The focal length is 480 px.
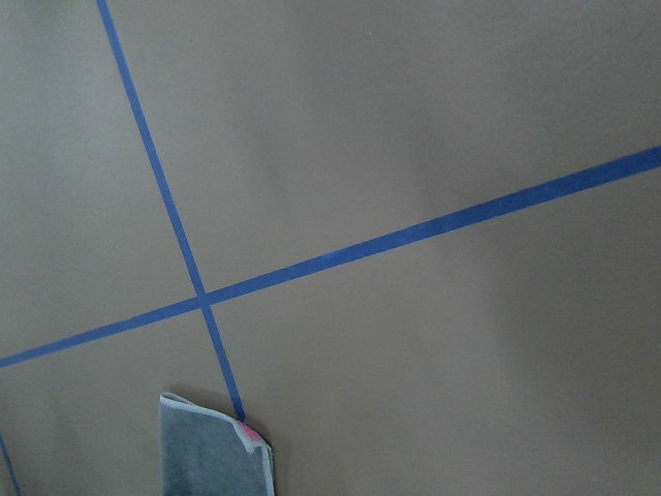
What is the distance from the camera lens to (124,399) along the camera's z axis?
45.6cm

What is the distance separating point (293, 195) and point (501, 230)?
141 millimetres

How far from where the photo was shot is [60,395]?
505 mm

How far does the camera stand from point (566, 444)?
276 mm

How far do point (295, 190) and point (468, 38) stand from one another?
14.4cm

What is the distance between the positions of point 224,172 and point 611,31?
258 mm

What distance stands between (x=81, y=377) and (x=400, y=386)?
34.5 centimetres

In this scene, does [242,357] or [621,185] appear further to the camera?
[242,357]

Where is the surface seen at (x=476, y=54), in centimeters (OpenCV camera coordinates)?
(8.2, -10.7, 26.6)

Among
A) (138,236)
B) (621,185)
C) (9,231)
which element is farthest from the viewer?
(9,231)

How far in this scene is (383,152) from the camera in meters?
0.300

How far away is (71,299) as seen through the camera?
18.57 inches

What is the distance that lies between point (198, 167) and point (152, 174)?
2.01 inches

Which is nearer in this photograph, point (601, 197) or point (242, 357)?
point (601, 197)

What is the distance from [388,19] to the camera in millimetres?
286

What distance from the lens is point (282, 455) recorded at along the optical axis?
375mm

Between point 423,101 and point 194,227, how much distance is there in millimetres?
204

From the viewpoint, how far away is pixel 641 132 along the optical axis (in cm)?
23.7

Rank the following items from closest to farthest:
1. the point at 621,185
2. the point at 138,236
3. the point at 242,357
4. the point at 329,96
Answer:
the point at 621,185, the point at 329,96, the point at 242,357, the point at 138,236

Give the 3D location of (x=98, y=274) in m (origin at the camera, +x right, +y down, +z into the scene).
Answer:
(-0.218, 0.026, 0.447)

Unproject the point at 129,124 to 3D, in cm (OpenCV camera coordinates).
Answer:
(-16.8, -10.2, 39.8)

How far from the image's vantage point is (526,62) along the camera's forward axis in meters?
0.256

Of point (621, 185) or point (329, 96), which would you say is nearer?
point (621, 185)
